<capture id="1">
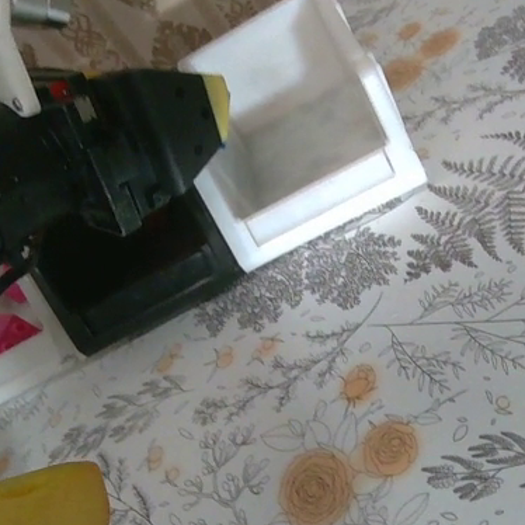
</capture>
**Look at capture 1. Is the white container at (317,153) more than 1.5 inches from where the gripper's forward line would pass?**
No.

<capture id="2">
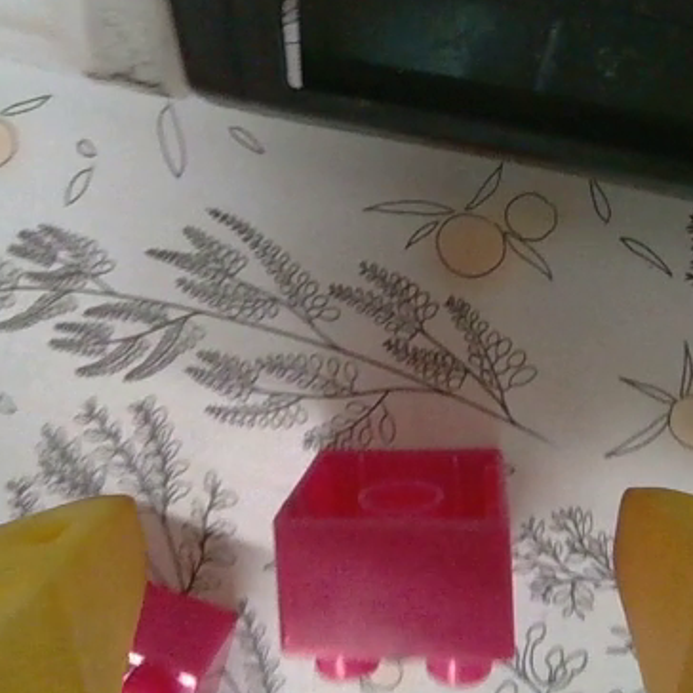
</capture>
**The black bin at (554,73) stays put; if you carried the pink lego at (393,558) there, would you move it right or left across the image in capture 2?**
right

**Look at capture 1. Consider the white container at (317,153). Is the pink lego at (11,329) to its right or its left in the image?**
left

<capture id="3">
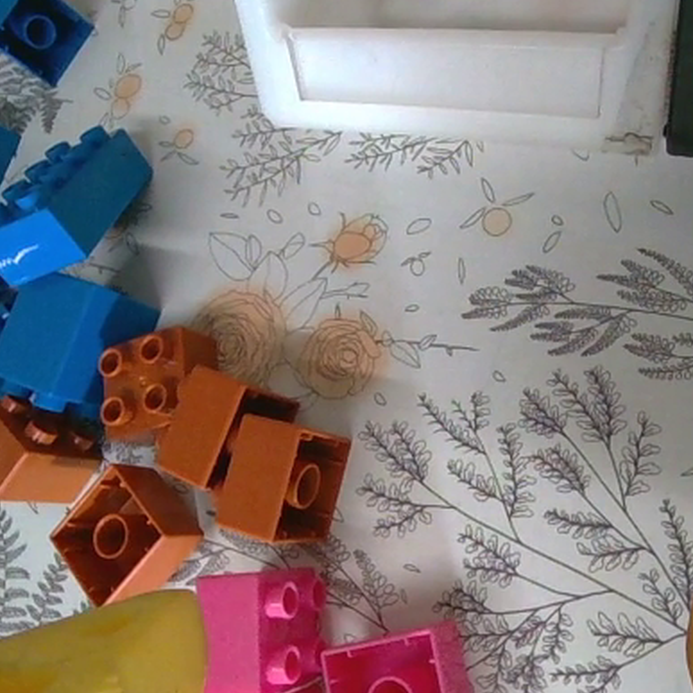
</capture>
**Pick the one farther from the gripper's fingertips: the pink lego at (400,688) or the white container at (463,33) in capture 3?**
white container

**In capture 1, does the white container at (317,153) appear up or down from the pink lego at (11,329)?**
up

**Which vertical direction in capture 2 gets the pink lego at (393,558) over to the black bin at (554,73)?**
up

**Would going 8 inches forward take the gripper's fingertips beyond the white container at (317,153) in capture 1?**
No.

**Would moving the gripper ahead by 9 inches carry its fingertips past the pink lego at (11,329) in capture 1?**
No.

